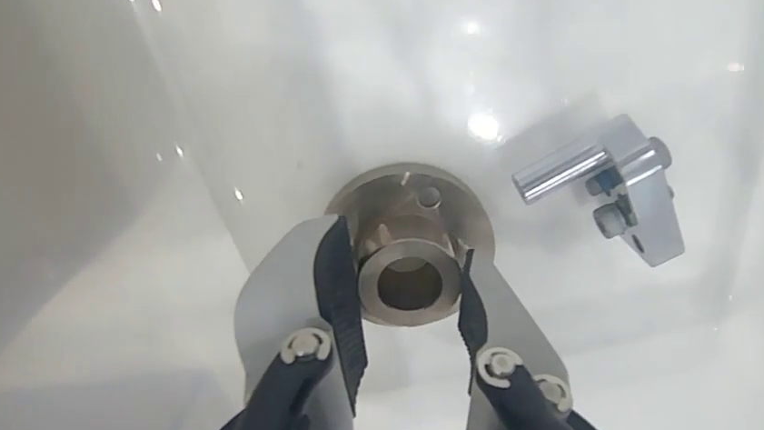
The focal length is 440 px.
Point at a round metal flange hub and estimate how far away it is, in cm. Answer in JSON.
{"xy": [413, 220], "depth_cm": 13.1}
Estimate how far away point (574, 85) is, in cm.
12.1
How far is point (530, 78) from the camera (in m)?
0.120
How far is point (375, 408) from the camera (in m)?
0.185
